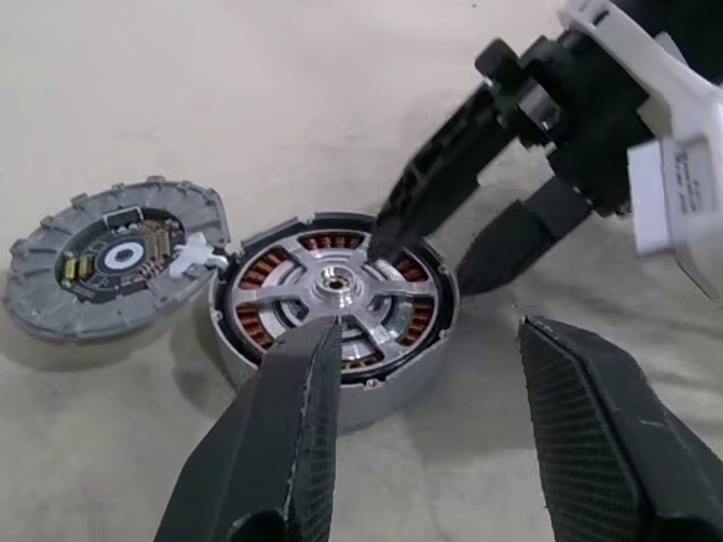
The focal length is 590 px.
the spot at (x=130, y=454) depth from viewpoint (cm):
19.8
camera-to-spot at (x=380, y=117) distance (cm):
36.5
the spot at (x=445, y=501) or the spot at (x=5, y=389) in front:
spot at (x=445, y=501)
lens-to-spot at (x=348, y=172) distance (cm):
32.2
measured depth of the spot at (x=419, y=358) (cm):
19.4
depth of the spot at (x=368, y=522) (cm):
18.0
